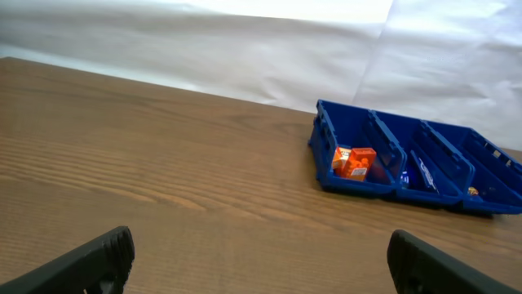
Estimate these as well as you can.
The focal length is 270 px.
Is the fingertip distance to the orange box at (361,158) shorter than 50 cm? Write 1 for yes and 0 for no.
1

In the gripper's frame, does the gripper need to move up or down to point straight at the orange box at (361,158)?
down

